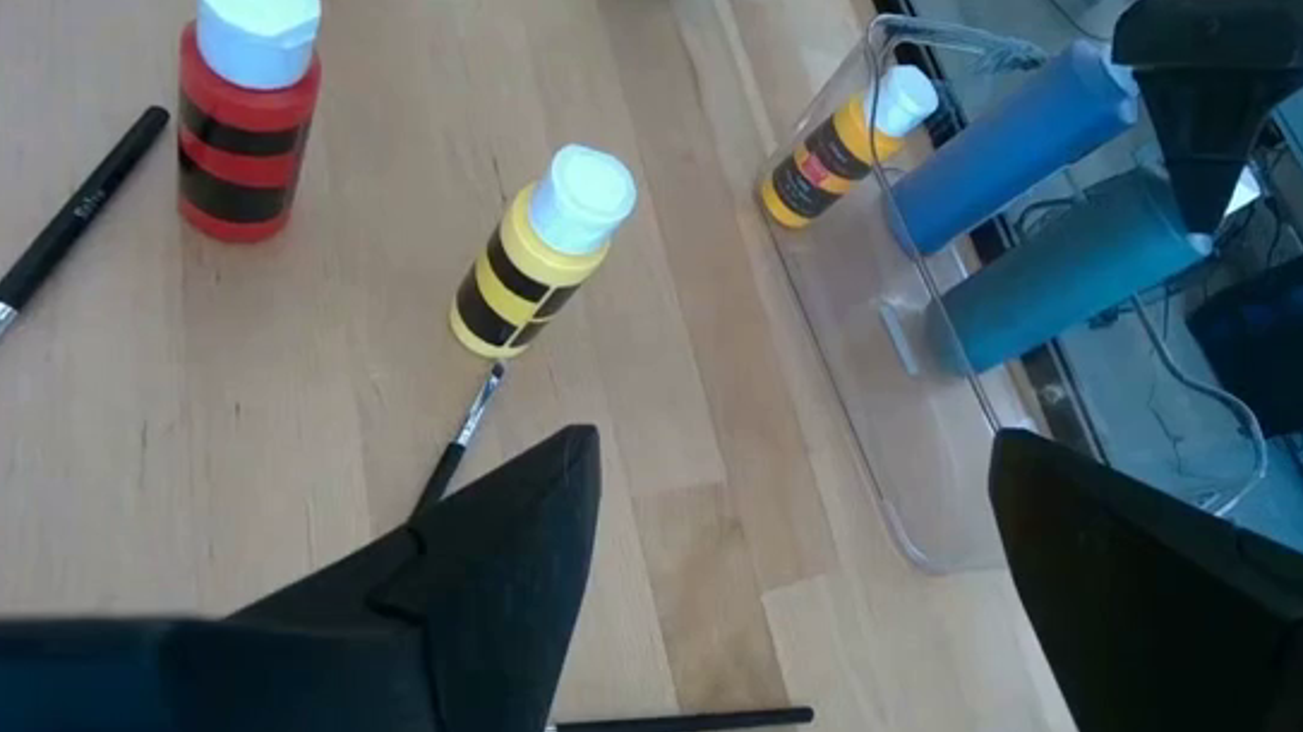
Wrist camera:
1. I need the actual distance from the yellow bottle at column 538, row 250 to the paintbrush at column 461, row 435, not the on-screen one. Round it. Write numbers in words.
Eight centimetres.
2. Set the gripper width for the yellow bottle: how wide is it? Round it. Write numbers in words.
Three centimetres.
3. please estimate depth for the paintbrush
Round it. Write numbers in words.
Twenty-seven centimetres.
